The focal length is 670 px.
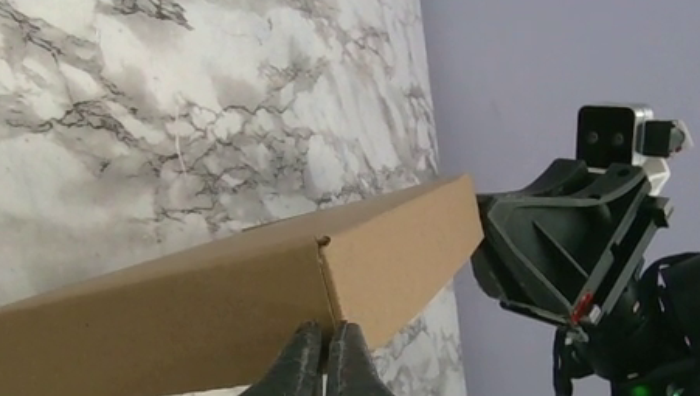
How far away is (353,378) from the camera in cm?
10.5

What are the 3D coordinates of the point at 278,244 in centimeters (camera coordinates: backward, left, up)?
(-14.8, 1.6, -1.0)

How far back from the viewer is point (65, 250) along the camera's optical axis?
252 mm

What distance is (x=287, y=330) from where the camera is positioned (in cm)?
15.1

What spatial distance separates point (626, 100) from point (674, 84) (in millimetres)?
57

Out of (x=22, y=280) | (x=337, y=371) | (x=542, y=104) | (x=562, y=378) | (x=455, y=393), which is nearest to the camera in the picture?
(x=337, y=371)

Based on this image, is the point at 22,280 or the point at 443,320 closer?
the point at 22,280

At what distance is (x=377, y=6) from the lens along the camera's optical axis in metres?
0.714

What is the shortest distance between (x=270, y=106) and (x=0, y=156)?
0.223 m

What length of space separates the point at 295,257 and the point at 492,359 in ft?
2.440

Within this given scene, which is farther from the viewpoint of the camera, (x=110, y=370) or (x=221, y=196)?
(x=221, y=196)

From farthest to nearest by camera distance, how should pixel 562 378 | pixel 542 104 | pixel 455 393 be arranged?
1. pixel 542 104
2. pixel 455 393
3. pixel 562 378

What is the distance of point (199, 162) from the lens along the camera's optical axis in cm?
34.9

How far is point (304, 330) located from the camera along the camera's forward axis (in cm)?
13.5

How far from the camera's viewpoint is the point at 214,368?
0.158 metres

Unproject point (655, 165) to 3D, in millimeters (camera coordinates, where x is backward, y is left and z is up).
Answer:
(-420, -191, 20)

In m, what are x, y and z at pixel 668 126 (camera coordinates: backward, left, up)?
(-0.411, -0.194, 0.043)

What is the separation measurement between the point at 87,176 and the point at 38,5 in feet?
0.218

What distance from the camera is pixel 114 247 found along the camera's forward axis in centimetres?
27.7

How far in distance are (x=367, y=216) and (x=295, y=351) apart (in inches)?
2.89

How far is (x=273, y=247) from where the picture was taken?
0.486 feet

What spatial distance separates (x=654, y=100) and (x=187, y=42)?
25.78 inches

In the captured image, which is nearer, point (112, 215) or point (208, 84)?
point (112, 215)
